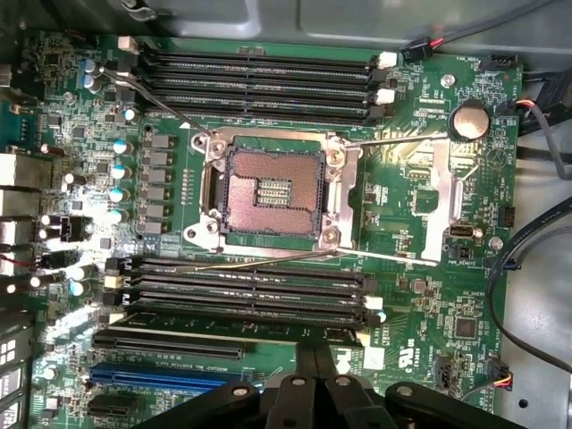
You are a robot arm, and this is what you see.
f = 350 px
Please report the distance between the lens and the surface at (482, 211). Tell me briefly.
Somewhere near 21.0 centimeters.
At what distance from the camera does the surface at (546, 245) appear? Tell me briefly.
I'd say 21.9 centimeters.
is the camera less than 50 centimeters away from the surface at (517, 209)
yes
How far does the surface at (57, 65) lie from the point of view of this shot? Tell me briefly.
The surface at (57, 65) sits about 21.8 centimeters away.
